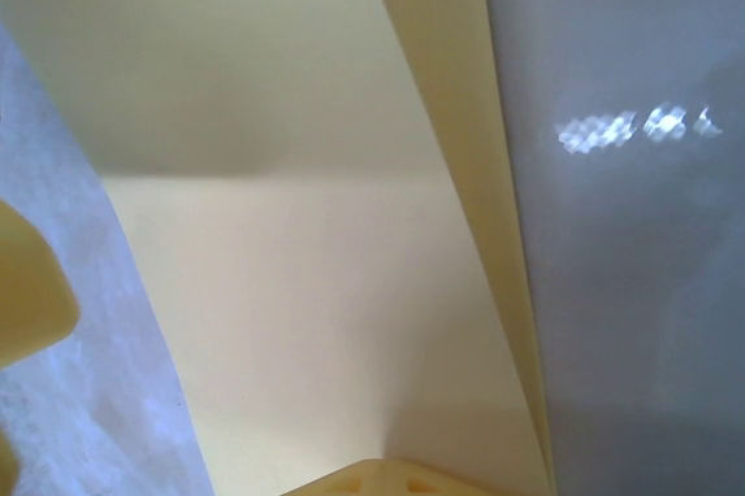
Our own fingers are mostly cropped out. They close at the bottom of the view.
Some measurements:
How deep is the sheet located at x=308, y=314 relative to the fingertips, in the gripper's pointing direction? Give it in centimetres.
1.0 centimetres
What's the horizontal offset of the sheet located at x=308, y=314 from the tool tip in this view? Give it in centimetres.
left by 1.4 centimetres
